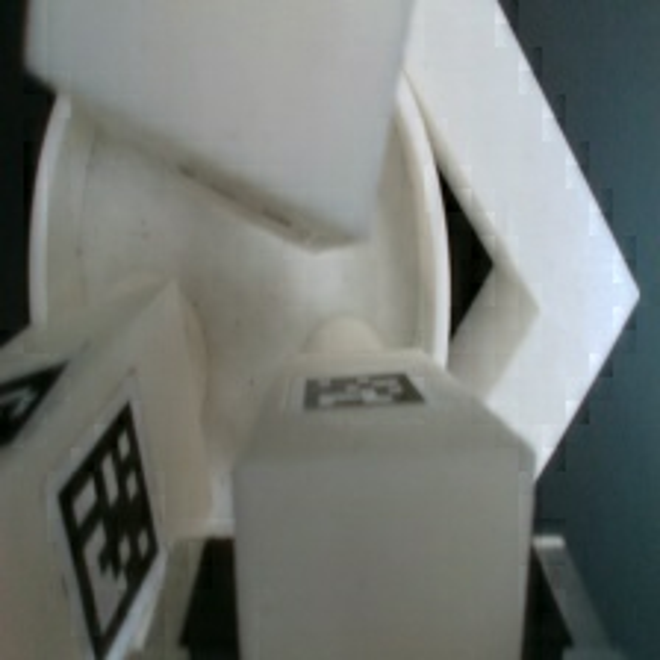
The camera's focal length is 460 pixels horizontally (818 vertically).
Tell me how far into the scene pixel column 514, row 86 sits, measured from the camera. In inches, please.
approximately 4.3 in

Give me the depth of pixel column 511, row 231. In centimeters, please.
approximately 11.4 cm

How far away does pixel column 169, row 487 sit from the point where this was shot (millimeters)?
approximately 109 mm

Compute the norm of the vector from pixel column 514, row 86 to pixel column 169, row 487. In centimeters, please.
approximately 9.6 cm

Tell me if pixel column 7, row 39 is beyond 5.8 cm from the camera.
yes

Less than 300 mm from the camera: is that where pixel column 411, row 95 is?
yes

